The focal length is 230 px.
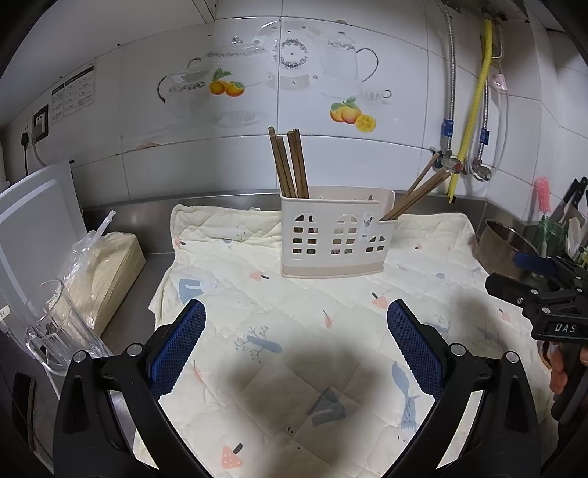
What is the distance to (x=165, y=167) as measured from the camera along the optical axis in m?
0.379

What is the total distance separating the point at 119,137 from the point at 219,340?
432 millimetres

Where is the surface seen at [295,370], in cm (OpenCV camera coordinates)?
(-0.1, 15.4, 23.1)

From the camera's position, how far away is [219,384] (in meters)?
0.205

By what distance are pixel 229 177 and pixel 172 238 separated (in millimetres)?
168

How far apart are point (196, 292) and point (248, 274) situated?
9.6cm

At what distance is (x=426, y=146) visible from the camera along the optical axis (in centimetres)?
43.4

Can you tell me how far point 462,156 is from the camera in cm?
43.3

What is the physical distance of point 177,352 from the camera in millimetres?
75

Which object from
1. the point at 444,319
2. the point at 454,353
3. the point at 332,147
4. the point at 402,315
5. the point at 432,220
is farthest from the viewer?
the point at 432,220

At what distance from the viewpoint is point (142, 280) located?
1.160 ft

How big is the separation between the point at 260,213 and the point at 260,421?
332mm

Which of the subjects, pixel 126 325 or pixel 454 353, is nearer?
pixel 454 353

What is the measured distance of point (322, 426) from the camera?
0.170 metres

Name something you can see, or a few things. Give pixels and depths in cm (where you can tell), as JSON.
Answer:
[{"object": "cream plastic utensil holder", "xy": [333, 235], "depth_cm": 34.4}, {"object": "clear glass jug", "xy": [58, 330]}, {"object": "white board", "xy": [33, 220]}, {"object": "steel pot", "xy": [511, 249]}, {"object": "quilted mat", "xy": [294, 349], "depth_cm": 25.8}]

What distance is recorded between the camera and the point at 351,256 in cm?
36.8

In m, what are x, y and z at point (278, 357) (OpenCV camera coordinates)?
(-0.022, 0.145, 0.247)

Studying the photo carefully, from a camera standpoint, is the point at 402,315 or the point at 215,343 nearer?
the point at 402,315
